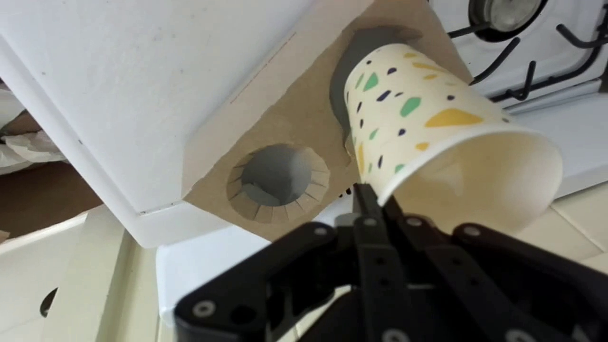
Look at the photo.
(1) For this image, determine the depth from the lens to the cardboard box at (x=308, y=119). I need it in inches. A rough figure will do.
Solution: 10 in
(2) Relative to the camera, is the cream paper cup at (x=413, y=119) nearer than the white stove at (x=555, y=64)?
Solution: yep
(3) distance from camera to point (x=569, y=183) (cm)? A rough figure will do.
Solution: 41 cm
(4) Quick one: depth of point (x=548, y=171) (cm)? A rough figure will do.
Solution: 17 cm
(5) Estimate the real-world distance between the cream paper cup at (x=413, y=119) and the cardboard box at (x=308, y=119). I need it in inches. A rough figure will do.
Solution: 4 in
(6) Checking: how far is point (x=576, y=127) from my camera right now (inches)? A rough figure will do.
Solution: 17 in
